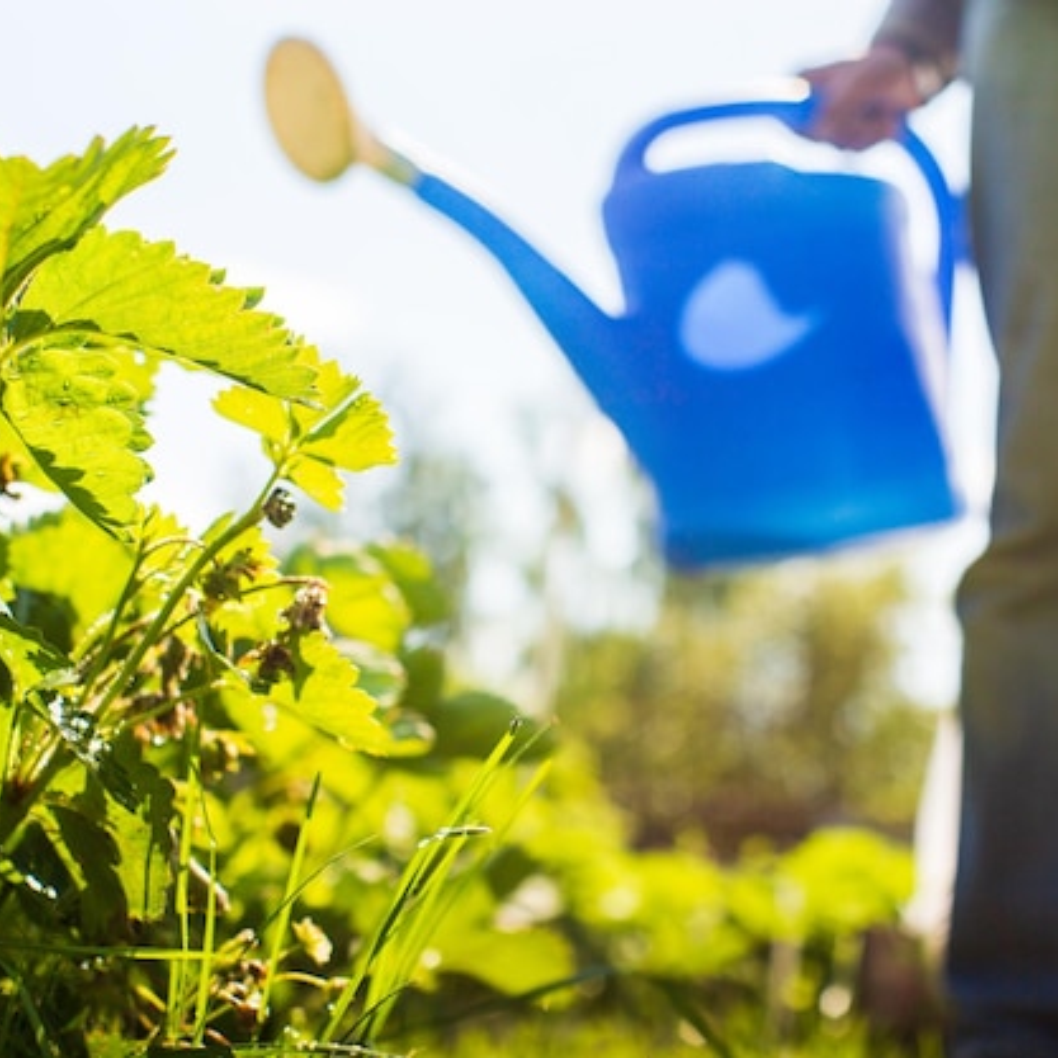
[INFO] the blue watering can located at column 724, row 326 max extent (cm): 58.7
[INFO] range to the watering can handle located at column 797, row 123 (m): 1.853
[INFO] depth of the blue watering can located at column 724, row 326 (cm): 179.0
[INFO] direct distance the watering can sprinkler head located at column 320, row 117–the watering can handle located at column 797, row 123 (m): 0.386
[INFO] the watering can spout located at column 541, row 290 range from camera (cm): 166.8
